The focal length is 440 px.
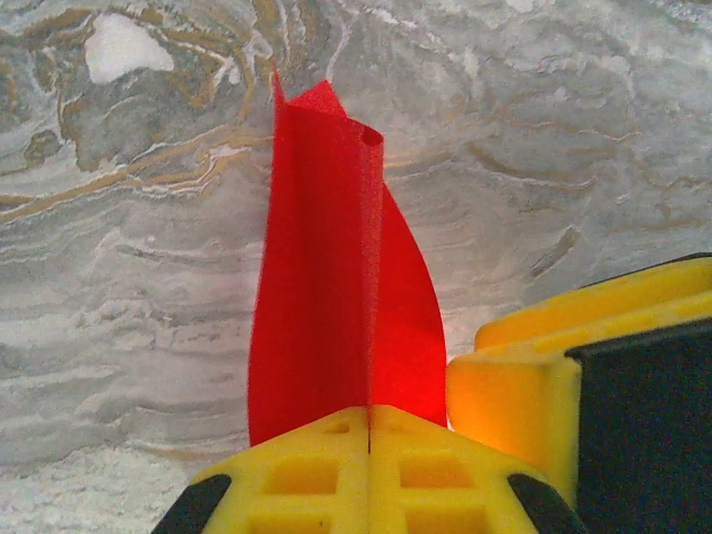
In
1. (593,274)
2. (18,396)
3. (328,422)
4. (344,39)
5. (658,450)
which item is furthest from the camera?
(593,274)

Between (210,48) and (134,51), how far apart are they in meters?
0.02

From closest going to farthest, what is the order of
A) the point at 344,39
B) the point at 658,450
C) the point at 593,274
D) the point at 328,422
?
1. the point at 658,450
2. the point at 328,422
3. the point at 344,39
4. the point at 593,274

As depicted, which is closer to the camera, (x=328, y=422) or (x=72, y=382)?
(x=328, y=422)

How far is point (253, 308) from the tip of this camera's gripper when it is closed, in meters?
0.05

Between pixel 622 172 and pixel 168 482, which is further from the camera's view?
pixel 622 172

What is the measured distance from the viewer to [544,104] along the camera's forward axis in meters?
0.15

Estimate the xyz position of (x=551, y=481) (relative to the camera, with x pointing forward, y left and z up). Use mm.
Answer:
(67, -29, -33)

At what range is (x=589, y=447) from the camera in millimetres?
64

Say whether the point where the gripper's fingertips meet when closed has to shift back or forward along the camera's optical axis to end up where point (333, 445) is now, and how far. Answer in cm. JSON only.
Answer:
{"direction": "back", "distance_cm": 2.0}

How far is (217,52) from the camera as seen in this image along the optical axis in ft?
0.41

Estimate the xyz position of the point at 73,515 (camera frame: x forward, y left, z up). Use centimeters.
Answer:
(11.7, 7.8, -6.7)

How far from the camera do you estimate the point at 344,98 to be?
5.27 inches

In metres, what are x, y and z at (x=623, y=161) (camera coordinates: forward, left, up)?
(0.162, -0.098, 0.040)

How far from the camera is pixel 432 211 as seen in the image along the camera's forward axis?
0.14 metres

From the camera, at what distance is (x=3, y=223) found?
0.365 feet

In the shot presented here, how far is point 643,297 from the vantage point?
4.26 inches

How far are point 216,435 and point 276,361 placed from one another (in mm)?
27

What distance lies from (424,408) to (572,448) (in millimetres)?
79

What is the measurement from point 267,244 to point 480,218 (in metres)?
0.07

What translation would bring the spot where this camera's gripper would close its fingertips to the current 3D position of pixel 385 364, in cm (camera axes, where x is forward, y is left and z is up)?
(4.5, -0.6, 0.5)

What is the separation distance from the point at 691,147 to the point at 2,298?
0.778 feet

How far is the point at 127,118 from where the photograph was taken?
0.12 m

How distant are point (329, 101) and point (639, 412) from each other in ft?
0.36

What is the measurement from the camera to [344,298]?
5.02 inches

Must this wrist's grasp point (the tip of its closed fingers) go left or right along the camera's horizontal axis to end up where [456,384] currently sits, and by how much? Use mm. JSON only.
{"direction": "right", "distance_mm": 19}
